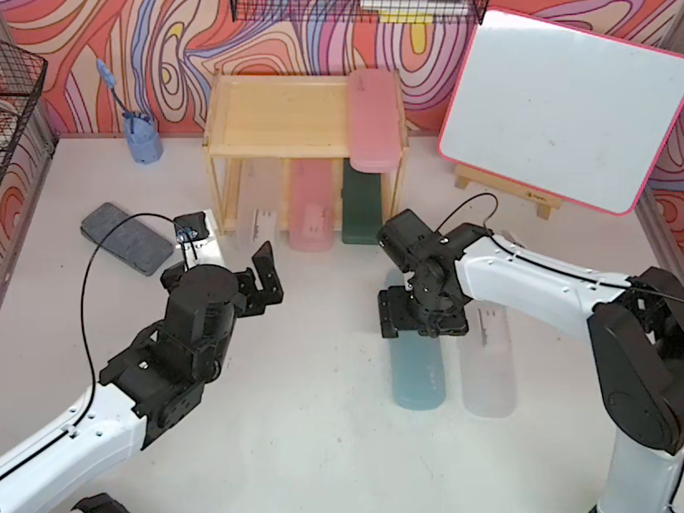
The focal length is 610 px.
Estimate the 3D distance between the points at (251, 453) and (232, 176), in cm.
49.4
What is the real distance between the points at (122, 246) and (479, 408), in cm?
62.2
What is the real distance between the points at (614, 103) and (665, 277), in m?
0.514
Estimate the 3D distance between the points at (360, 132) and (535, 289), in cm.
43.1
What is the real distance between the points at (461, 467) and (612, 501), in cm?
23.1
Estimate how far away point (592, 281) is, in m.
0.551
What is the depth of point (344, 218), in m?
1.052
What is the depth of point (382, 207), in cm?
107.7
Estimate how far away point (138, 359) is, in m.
0.600
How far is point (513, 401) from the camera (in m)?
0.884
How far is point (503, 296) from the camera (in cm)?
62.9
